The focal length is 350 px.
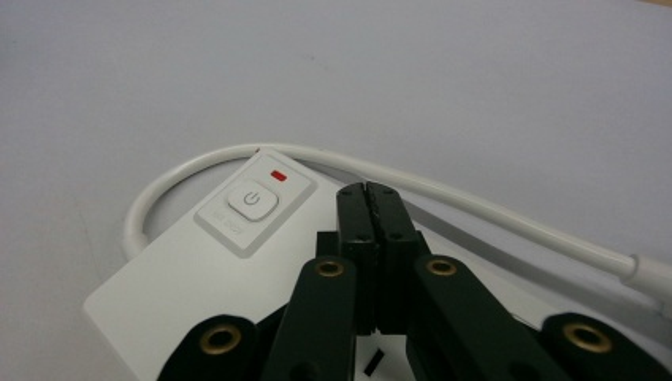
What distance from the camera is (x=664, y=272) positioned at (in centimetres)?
10.2

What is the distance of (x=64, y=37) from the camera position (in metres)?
0.267

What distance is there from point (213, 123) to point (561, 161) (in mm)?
177

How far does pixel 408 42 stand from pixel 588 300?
7.11 inches

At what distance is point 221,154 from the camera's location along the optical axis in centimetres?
16.8

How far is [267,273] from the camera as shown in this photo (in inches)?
4.22

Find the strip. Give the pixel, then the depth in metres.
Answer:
[190, 269], 0.110 metres

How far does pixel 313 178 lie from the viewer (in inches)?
5.07

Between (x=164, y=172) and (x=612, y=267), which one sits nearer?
(x=612, y=267)

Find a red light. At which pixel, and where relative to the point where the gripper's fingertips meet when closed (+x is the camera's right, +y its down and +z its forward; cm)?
[278,175], offset (-3.0, -1.2, 1.8)

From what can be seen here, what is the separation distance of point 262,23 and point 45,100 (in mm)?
152

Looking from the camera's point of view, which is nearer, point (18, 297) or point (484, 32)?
point (18, 297)

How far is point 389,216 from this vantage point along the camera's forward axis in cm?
8.5

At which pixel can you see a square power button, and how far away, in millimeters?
(249, 197), 124 millimeters

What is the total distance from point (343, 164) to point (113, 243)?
0.105 meters

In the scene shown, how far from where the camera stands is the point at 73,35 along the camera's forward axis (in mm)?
267

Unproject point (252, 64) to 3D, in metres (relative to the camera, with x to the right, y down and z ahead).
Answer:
(-0.054, -0.082, 0.225)

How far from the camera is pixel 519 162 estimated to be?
159 millimetres

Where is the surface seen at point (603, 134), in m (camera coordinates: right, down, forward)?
(0.131, -0.027, 0.167)

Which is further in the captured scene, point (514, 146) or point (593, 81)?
point (593, 81)
